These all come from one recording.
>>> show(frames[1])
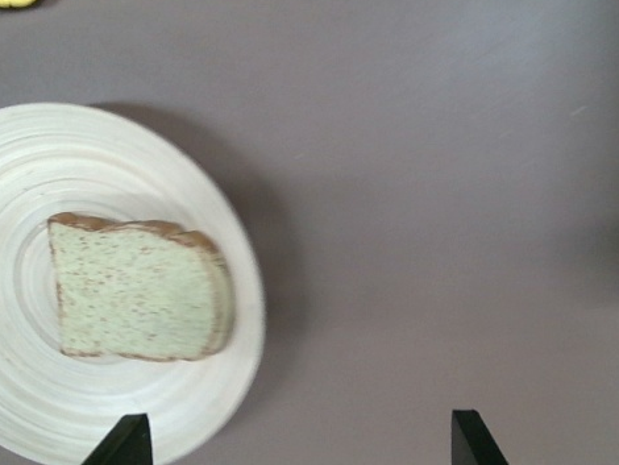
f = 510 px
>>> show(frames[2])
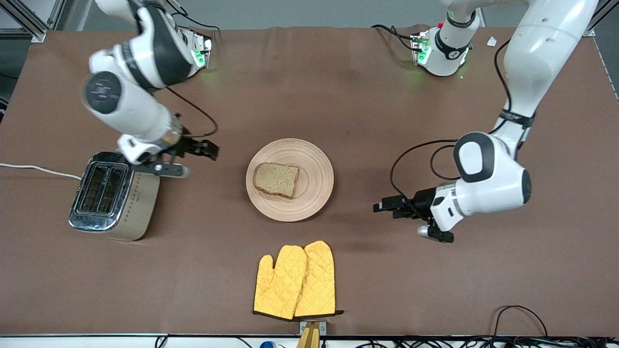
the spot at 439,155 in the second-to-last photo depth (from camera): 377 mm.
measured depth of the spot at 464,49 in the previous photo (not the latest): 358 mm.
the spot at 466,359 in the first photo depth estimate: 409 mm.
